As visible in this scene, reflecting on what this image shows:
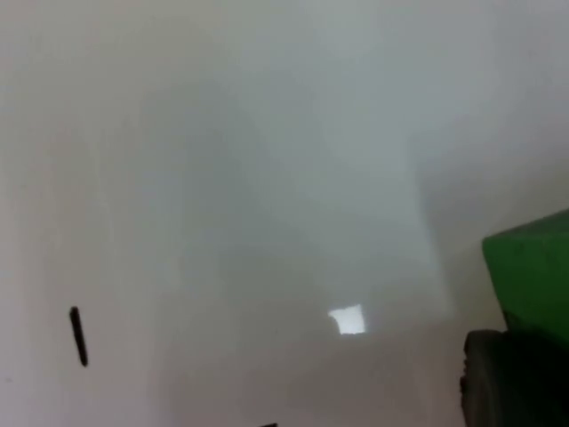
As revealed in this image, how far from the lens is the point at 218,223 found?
0.408ft

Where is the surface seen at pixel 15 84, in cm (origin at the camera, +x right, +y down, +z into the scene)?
(-5.9, -3.0, 12.0)

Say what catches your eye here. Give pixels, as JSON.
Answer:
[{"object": "green cube", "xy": [533, 276]}]

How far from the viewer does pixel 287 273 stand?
0.407 ft

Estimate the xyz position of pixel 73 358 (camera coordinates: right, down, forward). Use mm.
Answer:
(-45, 29, 116)

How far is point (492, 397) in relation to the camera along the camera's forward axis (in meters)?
0.09

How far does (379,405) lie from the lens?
12.2cm

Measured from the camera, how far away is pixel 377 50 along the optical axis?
5.24 inches

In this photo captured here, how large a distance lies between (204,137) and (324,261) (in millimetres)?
40

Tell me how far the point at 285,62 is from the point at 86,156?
51mm

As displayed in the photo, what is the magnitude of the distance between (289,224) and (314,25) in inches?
1.92

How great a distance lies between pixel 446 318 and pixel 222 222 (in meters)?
0.06

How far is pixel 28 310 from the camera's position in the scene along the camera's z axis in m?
0.12

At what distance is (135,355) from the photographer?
0.390ft

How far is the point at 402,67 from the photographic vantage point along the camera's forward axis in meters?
0.13
